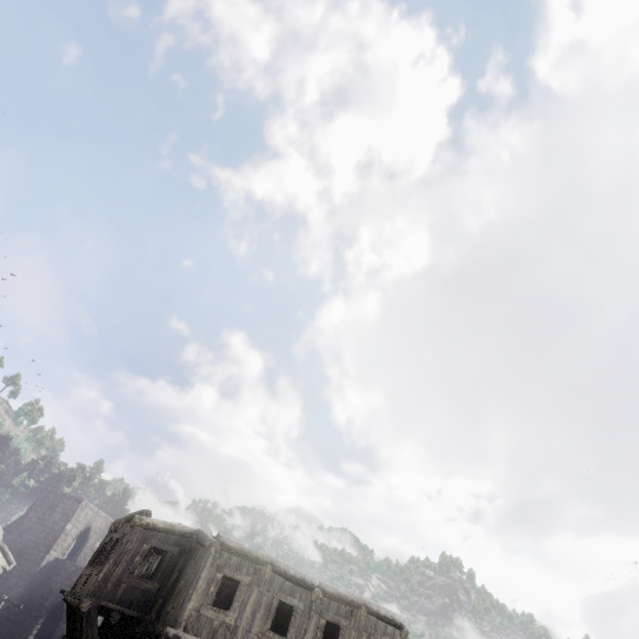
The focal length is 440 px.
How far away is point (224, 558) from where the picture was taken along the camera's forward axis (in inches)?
643

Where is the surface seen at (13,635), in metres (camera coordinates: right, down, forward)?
(-23.23, 24.06, 37.35)

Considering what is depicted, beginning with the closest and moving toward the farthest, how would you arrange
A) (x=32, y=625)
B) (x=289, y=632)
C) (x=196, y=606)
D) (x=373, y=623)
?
(x=196, y=606) < (x=289, y=632) < (x=373, y=623) < (x=32, y=625)

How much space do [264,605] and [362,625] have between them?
4270 mm

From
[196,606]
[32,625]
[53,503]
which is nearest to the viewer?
[196,606]

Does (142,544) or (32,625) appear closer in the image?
(142,544)

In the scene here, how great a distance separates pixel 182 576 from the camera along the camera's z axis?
1658 cm

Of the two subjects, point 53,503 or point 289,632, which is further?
point 53,503

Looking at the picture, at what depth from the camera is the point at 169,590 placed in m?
16.8

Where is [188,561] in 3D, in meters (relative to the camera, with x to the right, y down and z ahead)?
(-4.70, 8.82, 17.28)

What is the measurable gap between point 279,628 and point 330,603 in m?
2.45

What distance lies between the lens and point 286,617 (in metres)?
17.0

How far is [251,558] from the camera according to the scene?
1673cm

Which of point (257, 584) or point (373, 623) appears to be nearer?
point (257, 584)

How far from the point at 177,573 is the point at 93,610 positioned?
8.84 ft

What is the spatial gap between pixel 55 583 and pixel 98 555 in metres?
26.0

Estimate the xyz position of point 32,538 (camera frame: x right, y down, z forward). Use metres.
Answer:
(-24.13, 18.47, 40.74)

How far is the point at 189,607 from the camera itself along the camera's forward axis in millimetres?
15141

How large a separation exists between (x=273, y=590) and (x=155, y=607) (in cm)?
407

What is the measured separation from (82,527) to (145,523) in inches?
1239

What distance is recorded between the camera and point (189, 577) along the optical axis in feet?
52.5

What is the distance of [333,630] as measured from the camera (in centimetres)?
1919

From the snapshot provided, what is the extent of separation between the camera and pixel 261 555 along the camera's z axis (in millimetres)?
16949
